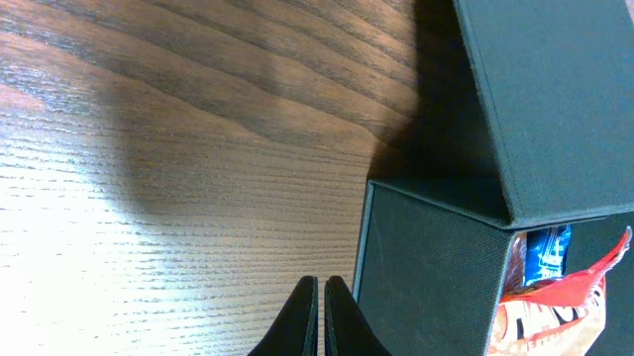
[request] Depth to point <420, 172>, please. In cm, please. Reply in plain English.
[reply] Approximately 19.7 cm.
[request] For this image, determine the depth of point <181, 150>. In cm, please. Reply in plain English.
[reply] 13.0 cm, roughly.
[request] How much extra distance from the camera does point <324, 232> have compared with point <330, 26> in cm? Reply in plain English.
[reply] That's about 2.5 cm.
